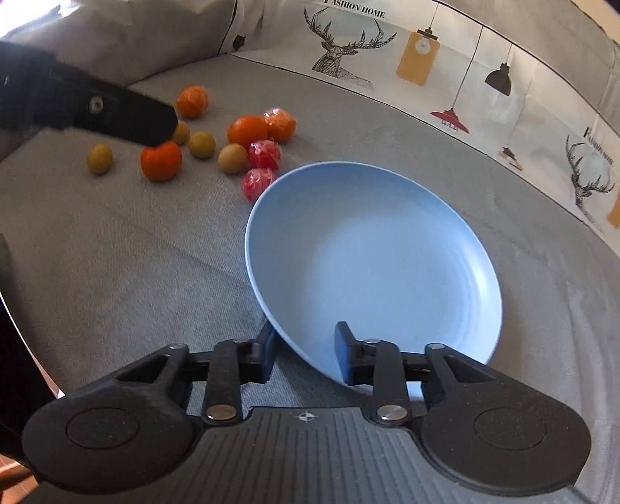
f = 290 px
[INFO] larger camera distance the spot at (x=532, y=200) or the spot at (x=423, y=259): The spot at (x=532, y=200).
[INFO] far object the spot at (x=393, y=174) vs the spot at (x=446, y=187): The spot at (x=446, y=187).
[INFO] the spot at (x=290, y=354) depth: 155 mm.
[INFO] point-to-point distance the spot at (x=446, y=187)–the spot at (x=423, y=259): 162 mm.
